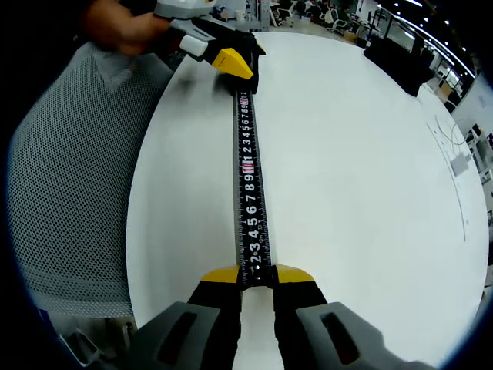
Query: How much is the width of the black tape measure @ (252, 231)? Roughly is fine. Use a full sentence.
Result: The real-world width of the black tape measure @ (252, 231) is close to 2 cm.
